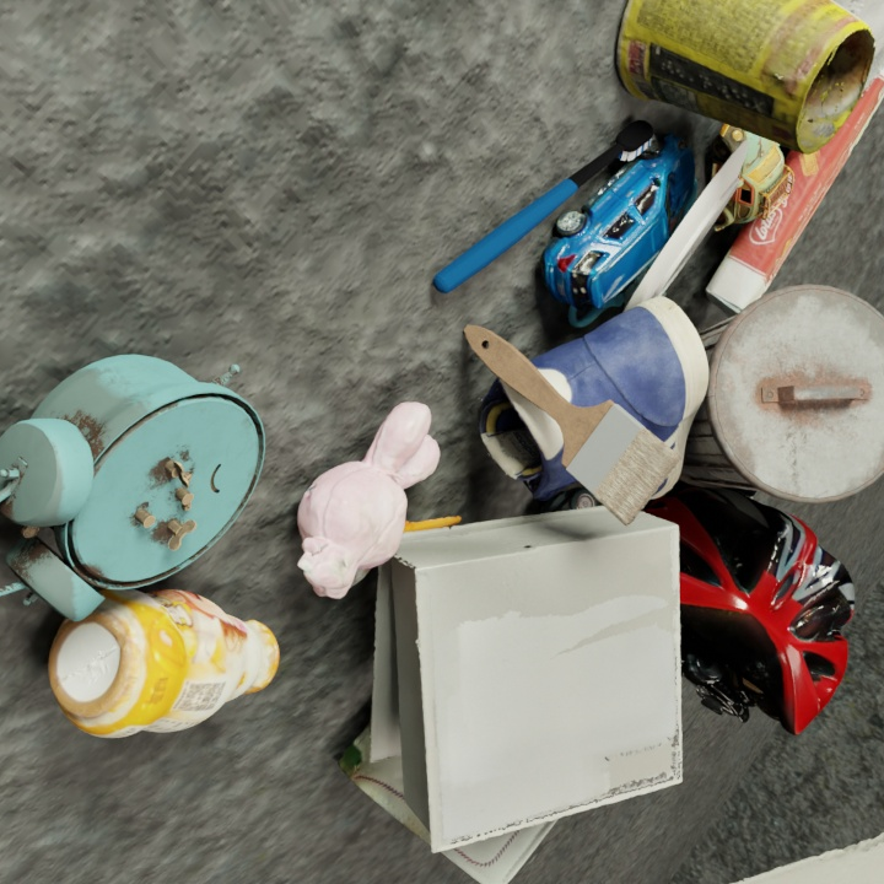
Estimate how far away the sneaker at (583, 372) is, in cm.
71.4
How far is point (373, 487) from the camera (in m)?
0.562
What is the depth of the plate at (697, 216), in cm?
69.0
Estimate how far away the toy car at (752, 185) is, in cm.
75.6
